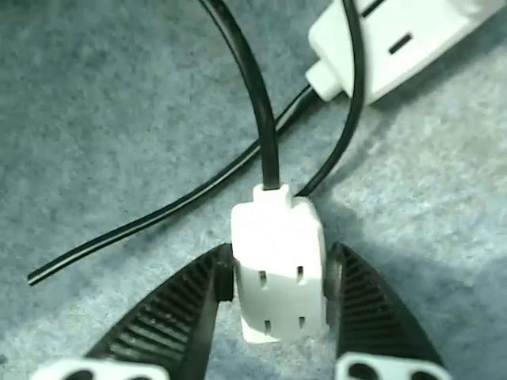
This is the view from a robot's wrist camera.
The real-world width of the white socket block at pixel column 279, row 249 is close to three centimetres.
